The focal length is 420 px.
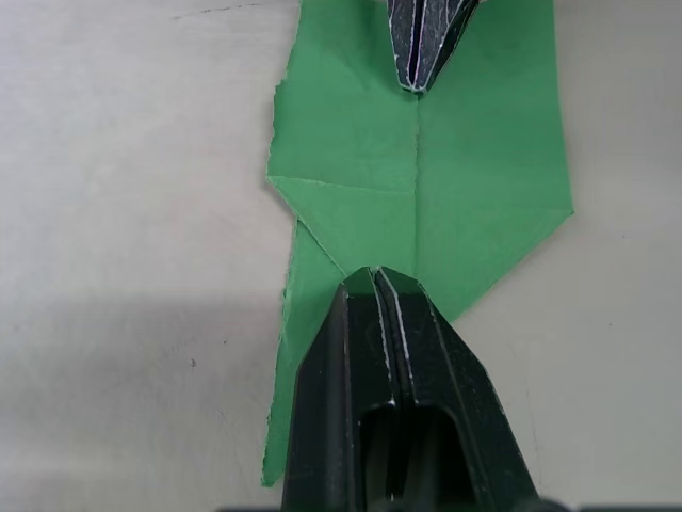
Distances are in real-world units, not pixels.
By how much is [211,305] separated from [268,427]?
33 mm

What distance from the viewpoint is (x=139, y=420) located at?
0.315 ft

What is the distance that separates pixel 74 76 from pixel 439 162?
0.404ft

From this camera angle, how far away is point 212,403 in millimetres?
97

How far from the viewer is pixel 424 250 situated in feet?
0.345

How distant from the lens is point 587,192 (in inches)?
4.67

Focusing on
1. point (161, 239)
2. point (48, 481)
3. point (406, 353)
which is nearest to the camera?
point (406, 353)

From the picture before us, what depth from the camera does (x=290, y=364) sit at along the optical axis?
101 mm

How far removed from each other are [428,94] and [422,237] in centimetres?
4.6

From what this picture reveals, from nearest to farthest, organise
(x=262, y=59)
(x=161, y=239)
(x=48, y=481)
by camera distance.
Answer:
1. (x=48, y=481)
2. (x=161, y=239)
3. (x=262, y=59)

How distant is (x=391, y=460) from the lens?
2.42 inches

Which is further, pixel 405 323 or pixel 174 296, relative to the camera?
pixel 174 296

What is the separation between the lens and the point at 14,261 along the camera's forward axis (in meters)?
0.112

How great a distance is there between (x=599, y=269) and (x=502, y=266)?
29 mm

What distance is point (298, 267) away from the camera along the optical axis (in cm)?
10.5

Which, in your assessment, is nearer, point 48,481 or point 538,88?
point 48,481

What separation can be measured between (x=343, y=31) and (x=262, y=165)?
0.174 feet

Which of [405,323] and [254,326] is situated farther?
[254,326]

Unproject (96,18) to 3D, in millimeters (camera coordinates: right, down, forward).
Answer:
(-88, -84, 148)

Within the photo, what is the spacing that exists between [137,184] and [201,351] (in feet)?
0.177

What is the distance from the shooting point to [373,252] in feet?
0.344

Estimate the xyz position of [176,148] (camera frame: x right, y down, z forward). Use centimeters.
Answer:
(-4.9, -3.2, 12.5)

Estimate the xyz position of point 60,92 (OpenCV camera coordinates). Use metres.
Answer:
(-0.092, -0.053, 0.135)
